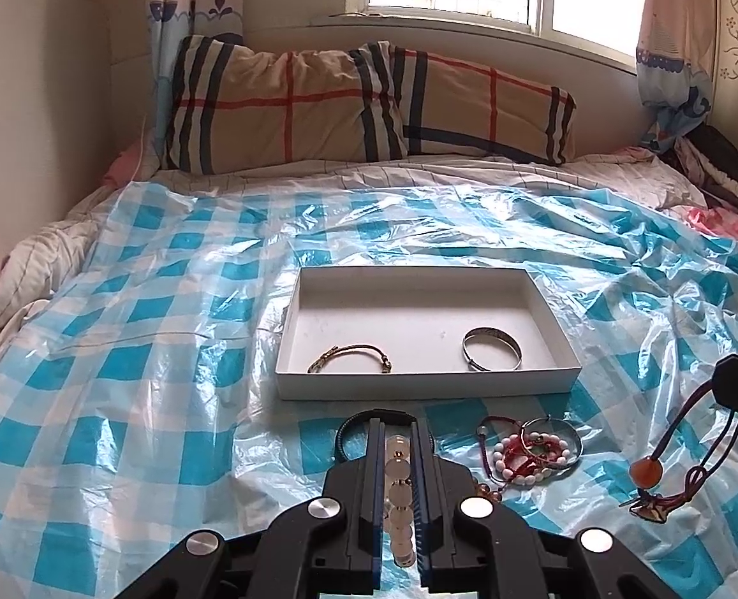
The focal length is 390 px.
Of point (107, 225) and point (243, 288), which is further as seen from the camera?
point (107, 225)

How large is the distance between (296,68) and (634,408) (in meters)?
1.030

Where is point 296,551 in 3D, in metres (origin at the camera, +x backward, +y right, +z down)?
(-0.062, -0.014, 0.047)

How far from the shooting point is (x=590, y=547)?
57 mm

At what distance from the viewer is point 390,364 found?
0.379 m

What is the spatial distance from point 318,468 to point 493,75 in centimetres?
113.8

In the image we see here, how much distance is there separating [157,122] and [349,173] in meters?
0.541

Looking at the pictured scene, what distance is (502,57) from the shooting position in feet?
3.371

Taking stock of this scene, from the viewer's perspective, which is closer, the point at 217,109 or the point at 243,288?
the point at 243,288

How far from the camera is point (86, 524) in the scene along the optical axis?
19.4 centimetres

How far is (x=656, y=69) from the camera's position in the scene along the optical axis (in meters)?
0.921

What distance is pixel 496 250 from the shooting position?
0.581m

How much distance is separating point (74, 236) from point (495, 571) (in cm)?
84.4

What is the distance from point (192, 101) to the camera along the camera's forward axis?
0.848 m

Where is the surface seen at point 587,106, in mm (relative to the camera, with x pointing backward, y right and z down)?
(-1102, 744, -697)

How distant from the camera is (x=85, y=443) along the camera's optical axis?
10.14 inches

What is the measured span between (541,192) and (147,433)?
0.896 m

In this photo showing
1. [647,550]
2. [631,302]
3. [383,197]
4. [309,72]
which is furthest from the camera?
[309,72]

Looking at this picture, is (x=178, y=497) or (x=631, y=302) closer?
(x=178, y=497)

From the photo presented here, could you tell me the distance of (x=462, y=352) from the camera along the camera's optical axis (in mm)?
402

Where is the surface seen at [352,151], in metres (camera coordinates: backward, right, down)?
(-0.958, -0.045, -0.378)

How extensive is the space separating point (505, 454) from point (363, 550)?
0.264m

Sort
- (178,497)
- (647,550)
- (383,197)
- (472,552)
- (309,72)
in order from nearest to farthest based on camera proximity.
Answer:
(472,552) < (647,550) < (178,497) < (383,197) < (309,72)
